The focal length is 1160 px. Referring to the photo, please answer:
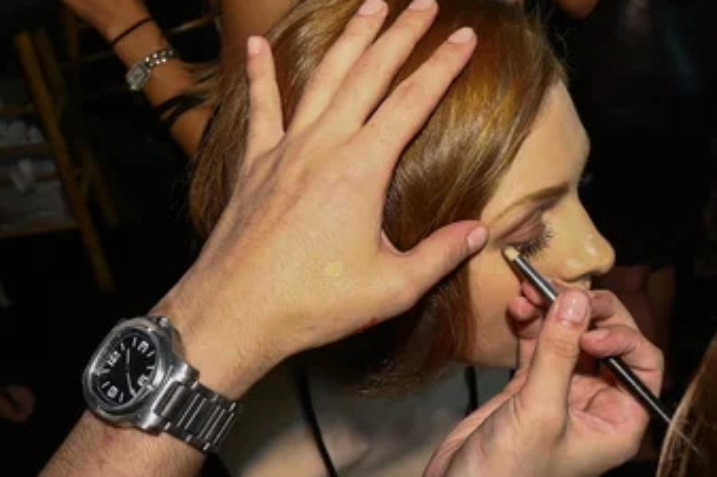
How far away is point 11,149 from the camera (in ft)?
10.3

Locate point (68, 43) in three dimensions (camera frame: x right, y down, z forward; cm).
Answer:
(-88, -59, 351)

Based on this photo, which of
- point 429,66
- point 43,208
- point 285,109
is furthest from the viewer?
point 43,208

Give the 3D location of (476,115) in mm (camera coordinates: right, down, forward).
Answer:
(104, -109, 1020)

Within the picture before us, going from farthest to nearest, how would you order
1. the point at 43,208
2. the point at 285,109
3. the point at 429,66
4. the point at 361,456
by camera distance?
the point at 43,208 → the point at 361,456 → the point at 285,109 → the point at 429,66

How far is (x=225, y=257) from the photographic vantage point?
83 centimetres

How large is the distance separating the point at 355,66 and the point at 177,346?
0.79ft

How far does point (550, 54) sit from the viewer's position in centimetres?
110

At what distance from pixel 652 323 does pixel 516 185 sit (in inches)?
50.9

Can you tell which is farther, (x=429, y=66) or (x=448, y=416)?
(x=448, y=416)

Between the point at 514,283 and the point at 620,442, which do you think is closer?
the point at 620,442

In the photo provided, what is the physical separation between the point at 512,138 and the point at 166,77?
638 mm

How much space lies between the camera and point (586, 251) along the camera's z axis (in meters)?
1.09

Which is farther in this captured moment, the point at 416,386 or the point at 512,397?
the point at 416,386

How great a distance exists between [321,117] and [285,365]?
38 cm

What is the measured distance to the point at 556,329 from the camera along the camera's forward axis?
850 mm

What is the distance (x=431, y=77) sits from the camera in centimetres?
85

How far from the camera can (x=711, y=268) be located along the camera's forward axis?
9.30ft

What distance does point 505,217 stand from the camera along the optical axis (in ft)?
3.45

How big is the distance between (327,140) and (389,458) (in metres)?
0.53

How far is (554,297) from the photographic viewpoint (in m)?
0.96

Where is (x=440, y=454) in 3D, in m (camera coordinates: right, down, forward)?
(0.07, 0.18, 0.98)

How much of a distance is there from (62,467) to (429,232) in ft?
1.20
